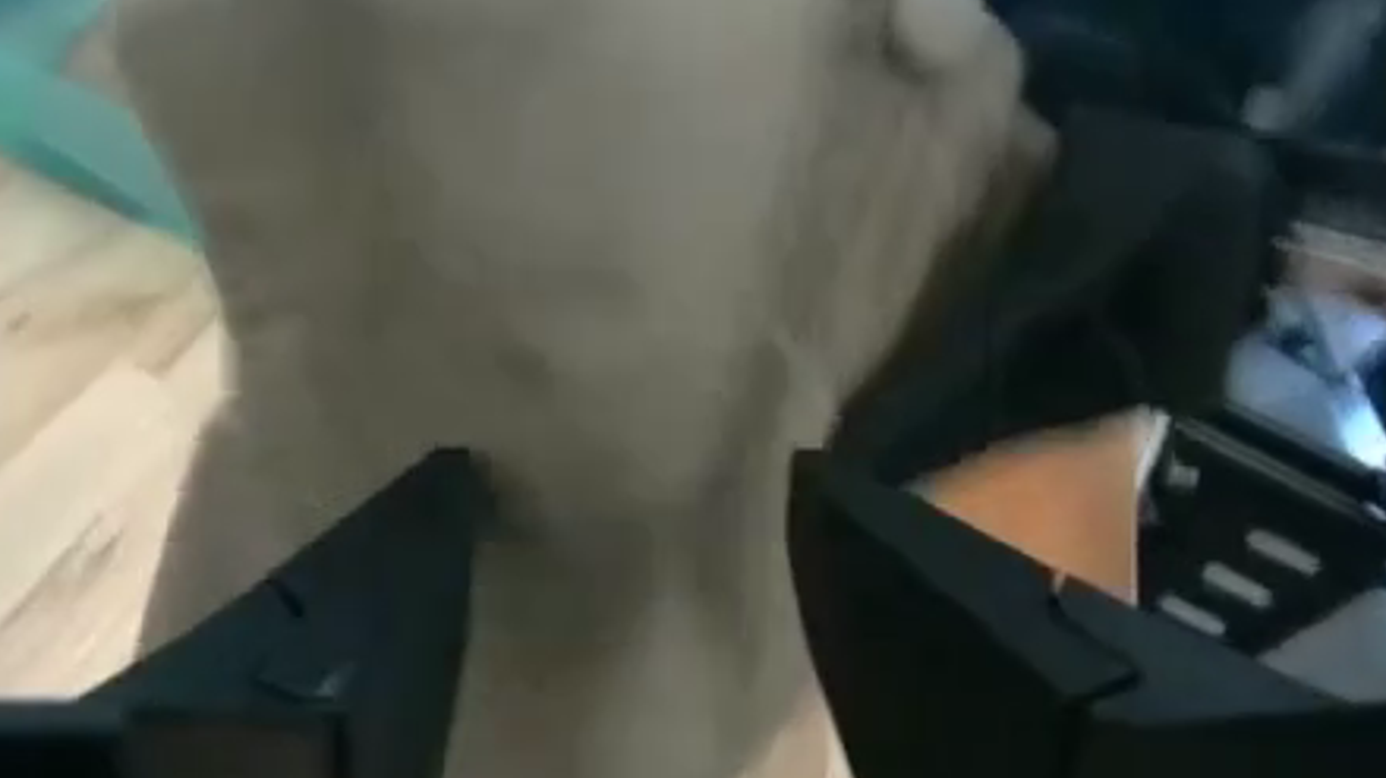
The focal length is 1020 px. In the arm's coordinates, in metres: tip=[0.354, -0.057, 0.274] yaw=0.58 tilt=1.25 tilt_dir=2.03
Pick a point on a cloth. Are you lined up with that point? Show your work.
Cloth: at (578, 303)
Where the gripper would land, going straight down: (562, 623)
Error right in the picture ≈ -0.010 m
Error up in the picture ≈ 0.019 m
Picture right, in the arm's axes = (cos(yaw), sin(yaw)) = (cos(0.58), sin(0.58)) = (0.836, 0.548)
Picture up, in the arm's axes = (-sin(yaw), cos(yaw)) = (-0.548, 0.836)
Move = error right * picture right + error up * picture up = -0.010 * (0.836, 0.548) + 0.019 * (-0.548, 0.836) = (-0.019, 0.010) m
New position = tip + move = (0.354, -0.057) + (-0.019, 0.010) = (0.335, -0.047) m
Distance to move = sqrt((-0.019)^2 + 0.010^2) = 0.021 m
Lined up (within 0.02 m)? 0.021 >= 0.02, so no
